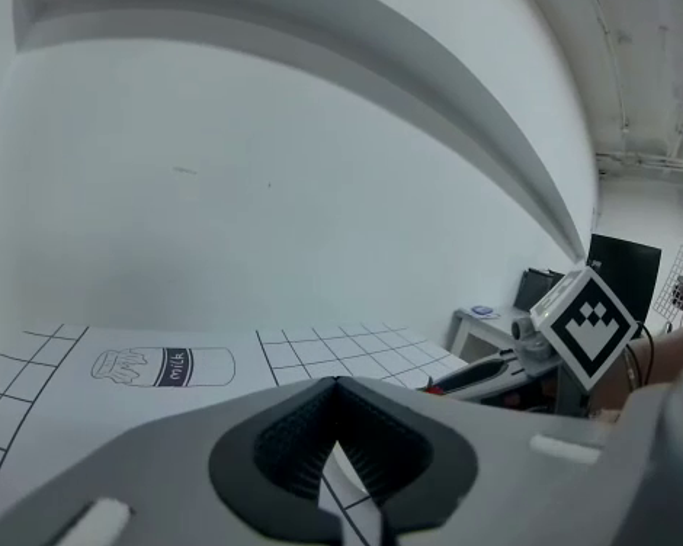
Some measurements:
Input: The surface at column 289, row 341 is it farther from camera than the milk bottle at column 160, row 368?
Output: yes
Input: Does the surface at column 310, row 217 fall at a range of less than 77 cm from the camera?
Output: yes
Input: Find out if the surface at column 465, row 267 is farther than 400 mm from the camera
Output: yes
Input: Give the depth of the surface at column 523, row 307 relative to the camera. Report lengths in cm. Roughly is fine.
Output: about 113 cm
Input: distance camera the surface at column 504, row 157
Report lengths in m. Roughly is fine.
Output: about 0.78 m
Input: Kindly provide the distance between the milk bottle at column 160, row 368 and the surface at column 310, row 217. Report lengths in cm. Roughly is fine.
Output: about 39 cm
